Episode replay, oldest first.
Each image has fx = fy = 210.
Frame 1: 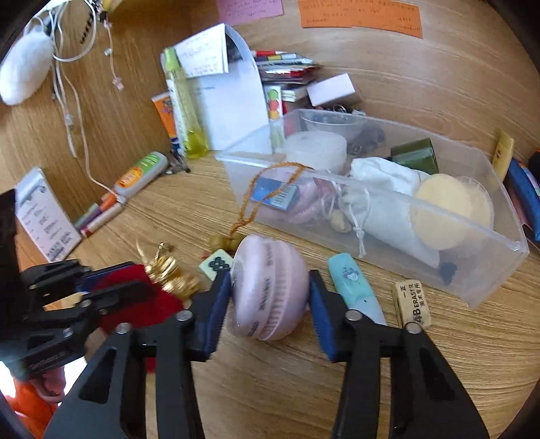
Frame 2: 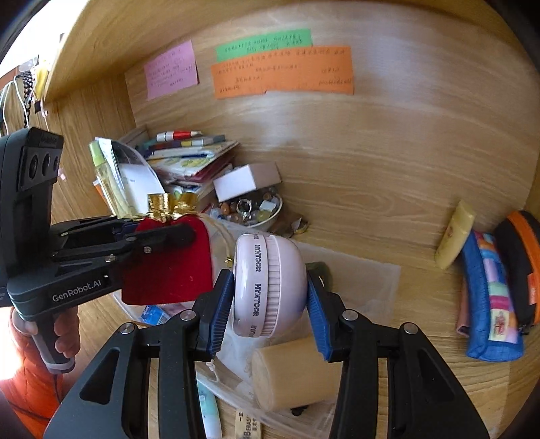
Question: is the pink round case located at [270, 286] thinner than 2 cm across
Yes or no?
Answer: no

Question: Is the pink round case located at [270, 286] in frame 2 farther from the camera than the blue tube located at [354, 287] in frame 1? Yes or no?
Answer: no

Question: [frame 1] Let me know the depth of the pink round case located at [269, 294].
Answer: 9.6 cm

